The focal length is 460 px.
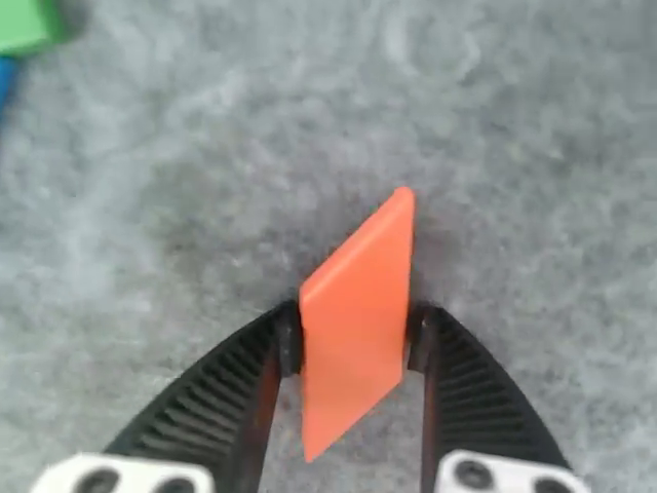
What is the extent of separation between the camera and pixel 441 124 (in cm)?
10.7

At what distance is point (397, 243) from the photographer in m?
0.106

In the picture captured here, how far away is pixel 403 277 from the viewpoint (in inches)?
4.32

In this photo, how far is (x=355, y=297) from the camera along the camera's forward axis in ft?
0.361

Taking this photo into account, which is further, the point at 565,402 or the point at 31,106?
the point at 565,402

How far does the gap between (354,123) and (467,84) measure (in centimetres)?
2.7

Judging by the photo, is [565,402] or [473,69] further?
[565,402]

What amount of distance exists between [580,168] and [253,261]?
0.082 meters

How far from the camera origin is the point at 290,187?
10.9 cm

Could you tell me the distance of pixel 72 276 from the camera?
112mm

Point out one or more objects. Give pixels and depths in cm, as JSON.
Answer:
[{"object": "orange parallelogram", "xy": [357, 308], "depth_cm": 11.1}, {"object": "green square", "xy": [26, 26], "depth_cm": 8.8}]

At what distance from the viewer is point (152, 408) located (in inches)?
3.41

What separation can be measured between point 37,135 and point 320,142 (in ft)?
0.201

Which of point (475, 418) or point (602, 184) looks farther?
point (602, 184)

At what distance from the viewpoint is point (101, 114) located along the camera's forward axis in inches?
3.96

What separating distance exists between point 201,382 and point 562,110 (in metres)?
0.100

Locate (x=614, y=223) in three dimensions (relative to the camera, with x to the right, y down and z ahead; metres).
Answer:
(0.074, -0.004, 0.118)

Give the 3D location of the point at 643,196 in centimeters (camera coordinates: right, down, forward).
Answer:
(8.0, -1.1, 11.7)
